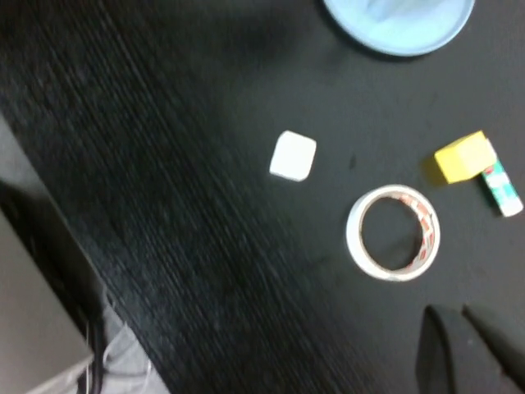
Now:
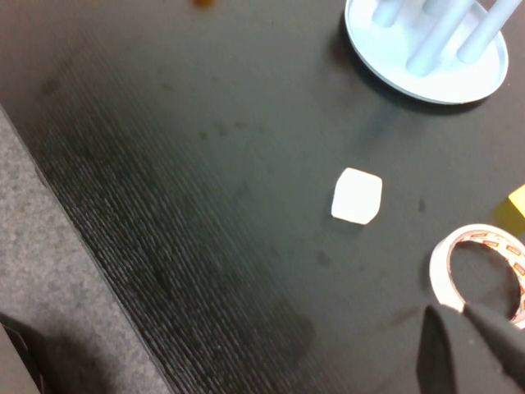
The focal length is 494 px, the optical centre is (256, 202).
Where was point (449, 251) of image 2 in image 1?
[363, 212]
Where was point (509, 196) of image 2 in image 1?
[435, 153]
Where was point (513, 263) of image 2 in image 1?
[421, 218]
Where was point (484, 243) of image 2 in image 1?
[400, 199]
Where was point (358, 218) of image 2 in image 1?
[292, 177]
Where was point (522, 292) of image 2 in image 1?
[423, 243]
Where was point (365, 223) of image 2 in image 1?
[299, 180]
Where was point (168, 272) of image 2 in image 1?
[122, 222]
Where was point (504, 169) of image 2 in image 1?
[437, 127]
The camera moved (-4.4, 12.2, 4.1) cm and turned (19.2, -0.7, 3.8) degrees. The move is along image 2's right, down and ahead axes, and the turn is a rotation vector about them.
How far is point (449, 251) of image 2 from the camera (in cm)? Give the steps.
Match in image 1: (363, 212)
Lens distortion: small
With the camera's turn undone = (363, 212) rotated by (-19.2, 0.7, -3.8) degrees = (383, 377)
Disparity in y = 377 - 251 = 126 px
Pixels from centre = 377 - 202 = 175 px
Depth = (focal length · move down - pixels from centre · move ahead) / disparity = (494 · 12.2 - 175 · 4.1) / 126 = (6026.8 - 717.5) / 126 = 5309.3 / 126 = 42.1 cm
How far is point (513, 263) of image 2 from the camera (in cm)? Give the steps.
Match in image 1: (421, 218)
Lens distortion: small
With the camera's turn undone = (421, 218) rotated by (-19.2, 0.7, -3.8) degrees = (446, 380)
Disparity in y = 380 - 263 = 117 px
Pixels from centre = 380 - 202 = 178 px
Depth = (focal length · move down - pixels from centre · move ahead) / disparity = (494 · 12.2 - 178 · 4.1) / 117 = (6026.8 - 729.8) / 117 = 5297 / 117 = 45.3 cm
